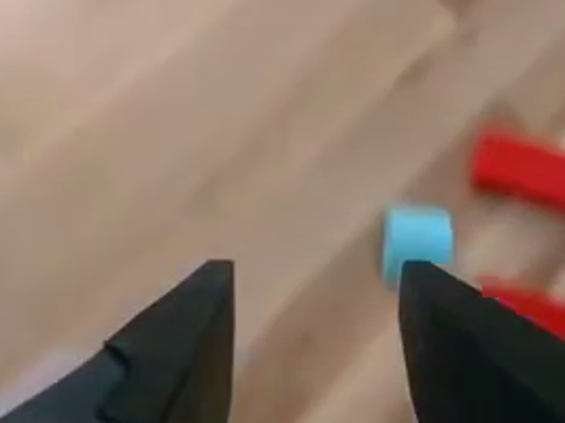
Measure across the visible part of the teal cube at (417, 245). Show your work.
Real span ~ 3.4 cm
Edge pixels: (381, 245), (453, 245)
Span in the image = 453 - 381 = 72 px
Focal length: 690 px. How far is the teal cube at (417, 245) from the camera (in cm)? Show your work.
Distance from the camera = focal length * real span / span in the image = 690 * 3.4 / 72 = 32.6 cm
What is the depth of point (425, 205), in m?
0.350
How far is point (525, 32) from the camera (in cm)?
38.6
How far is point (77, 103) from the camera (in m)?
0.347
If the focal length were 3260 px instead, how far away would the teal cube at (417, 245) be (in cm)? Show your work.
Distance from the camera = focal length * real span / span in the image = 3260 * 3.4 / 72 = 153.9 cm
